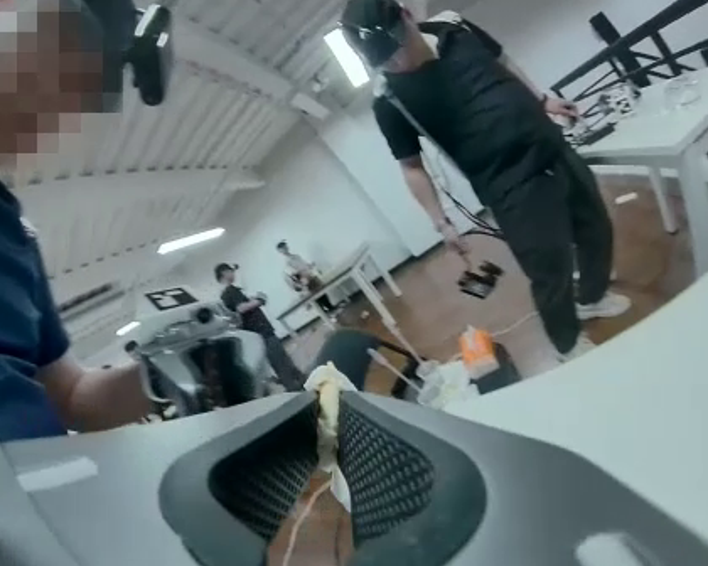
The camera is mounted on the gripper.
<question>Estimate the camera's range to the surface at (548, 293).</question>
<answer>Around 80.3 cm.</answer>
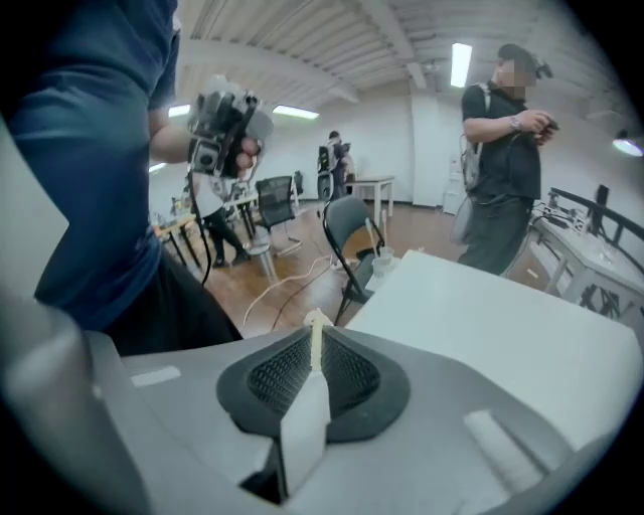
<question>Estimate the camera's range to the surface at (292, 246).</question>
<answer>Around 217.7 cm.</answer>
